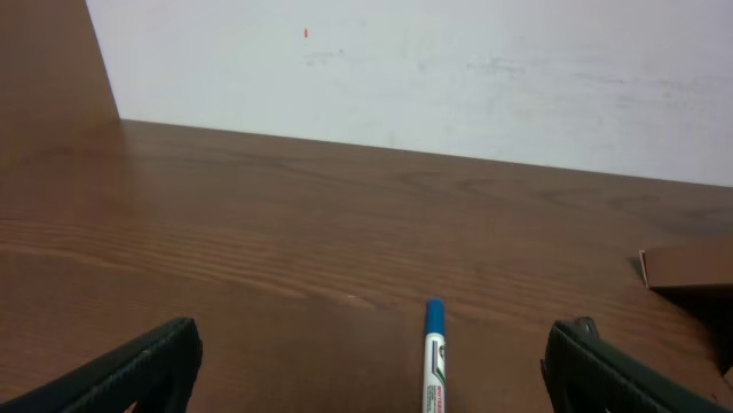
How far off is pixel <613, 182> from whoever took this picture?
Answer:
Pixel <613, 182> appears at a camera distance of 560 millimeters.
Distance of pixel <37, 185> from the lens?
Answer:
In camera coordinates, pixel <37, 185> has a depth of 485 millimeters.
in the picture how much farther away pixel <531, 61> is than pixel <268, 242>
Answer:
The distance from the camera to pixel <531, 61> exceeds that to pixel <268, 242> by 129 millimeters.
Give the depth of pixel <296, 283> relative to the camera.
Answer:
The depth of pixel <296, 283> is 346 millimeters.
